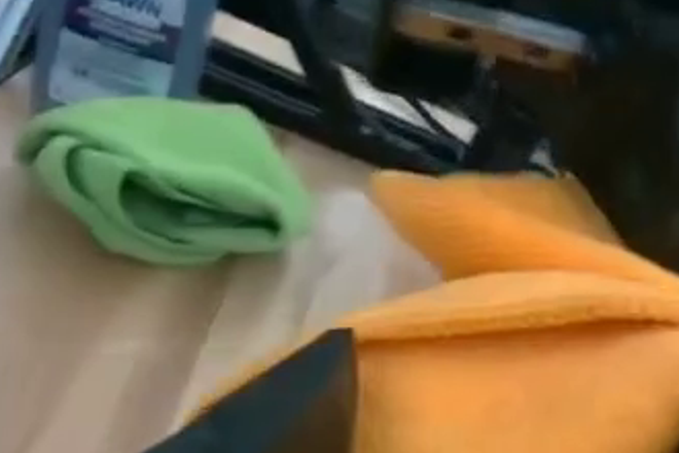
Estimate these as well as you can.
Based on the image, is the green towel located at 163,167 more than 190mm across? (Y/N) N
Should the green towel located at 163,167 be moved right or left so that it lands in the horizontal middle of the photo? right
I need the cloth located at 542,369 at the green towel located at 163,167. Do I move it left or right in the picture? left
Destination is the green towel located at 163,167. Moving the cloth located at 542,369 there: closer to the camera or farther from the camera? farther
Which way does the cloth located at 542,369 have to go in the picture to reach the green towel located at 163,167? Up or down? up
